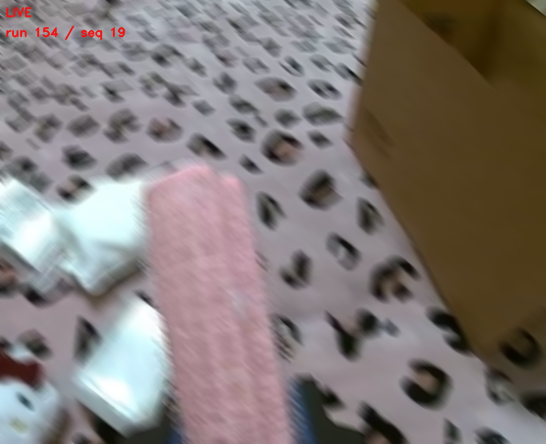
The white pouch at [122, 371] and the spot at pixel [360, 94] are 281 millimeters apart.
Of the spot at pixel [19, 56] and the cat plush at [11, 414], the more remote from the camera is the spot at pixel [19, 56].
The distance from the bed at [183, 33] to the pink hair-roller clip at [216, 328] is 598 millimeters.
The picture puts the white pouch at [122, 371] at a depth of 252 millimeters.
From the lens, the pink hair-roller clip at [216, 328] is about 89 millimeters away.
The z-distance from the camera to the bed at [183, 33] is 595 millimeters.
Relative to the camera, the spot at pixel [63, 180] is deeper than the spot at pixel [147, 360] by 136 millimeters.
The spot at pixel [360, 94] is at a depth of 357 millimeters.
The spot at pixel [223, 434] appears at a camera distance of 83 millimeters.
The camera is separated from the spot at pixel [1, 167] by 410 millimeters.
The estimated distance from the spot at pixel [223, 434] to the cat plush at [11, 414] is 218 millimeters.
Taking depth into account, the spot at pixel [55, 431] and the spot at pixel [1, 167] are 296 millimeters apart.
